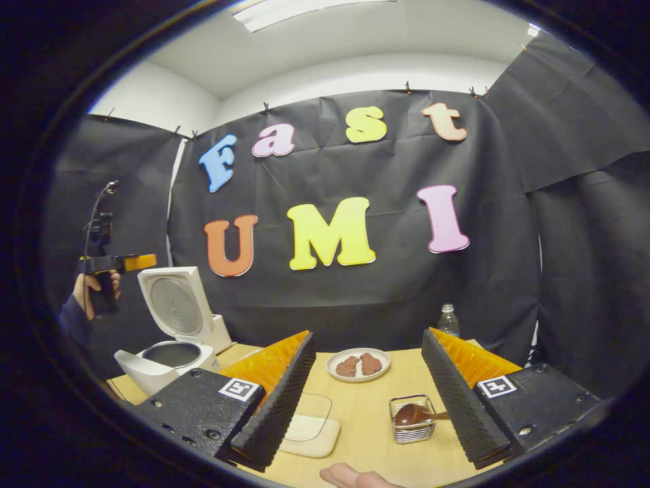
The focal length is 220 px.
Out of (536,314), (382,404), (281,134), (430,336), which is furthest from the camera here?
(281,134)

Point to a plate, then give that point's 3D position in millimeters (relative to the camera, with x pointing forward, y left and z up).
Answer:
[358,364], at (574, -87, -425)

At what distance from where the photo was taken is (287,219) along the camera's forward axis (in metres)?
0.936

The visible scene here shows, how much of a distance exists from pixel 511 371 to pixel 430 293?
77.3cm

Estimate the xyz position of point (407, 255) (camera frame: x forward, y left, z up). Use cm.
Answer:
(78.4, -31.1, -4.8)

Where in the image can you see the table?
[370,434]

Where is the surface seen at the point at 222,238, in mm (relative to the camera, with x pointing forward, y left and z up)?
(979, 504, 33)

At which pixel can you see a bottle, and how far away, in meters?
(448,320), 0.468 meters

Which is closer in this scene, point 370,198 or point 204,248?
point 370,198

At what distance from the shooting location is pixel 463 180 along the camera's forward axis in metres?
0.736

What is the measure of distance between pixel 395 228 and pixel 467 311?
0.501 meters

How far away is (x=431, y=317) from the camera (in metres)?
0.740

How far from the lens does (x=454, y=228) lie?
72.8 centimetres

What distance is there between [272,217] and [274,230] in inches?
2.64

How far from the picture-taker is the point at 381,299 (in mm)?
787

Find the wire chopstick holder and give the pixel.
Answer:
(414,432)

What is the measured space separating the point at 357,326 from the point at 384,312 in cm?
12.6

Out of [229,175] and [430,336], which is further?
[229,175]

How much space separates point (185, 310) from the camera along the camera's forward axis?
1.564 ft

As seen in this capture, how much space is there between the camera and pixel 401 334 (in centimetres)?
76.0

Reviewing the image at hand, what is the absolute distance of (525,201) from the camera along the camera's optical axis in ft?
2.098

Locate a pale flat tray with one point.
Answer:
(309, 428)
